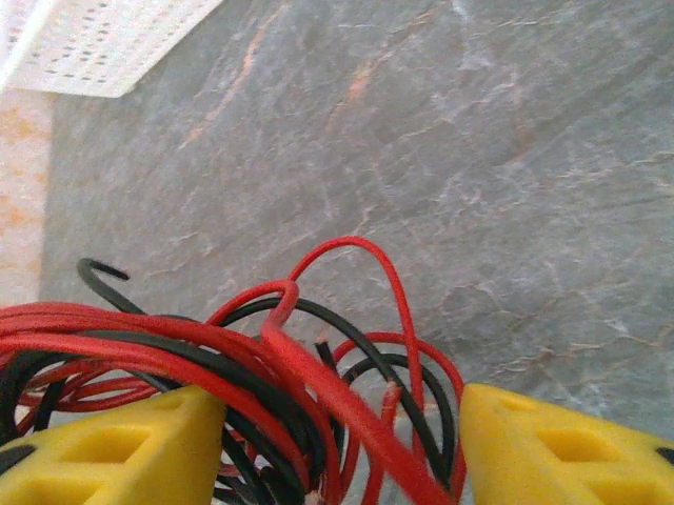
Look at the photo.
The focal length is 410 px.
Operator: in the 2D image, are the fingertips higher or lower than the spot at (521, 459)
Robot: Higher
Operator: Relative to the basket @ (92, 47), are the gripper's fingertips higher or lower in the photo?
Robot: Lower
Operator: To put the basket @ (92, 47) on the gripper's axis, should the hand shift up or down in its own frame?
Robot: up
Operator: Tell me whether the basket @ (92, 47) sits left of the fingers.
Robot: Yes
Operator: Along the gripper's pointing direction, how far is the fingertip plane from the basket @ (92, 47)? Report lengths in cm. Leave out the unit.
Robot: 28.7
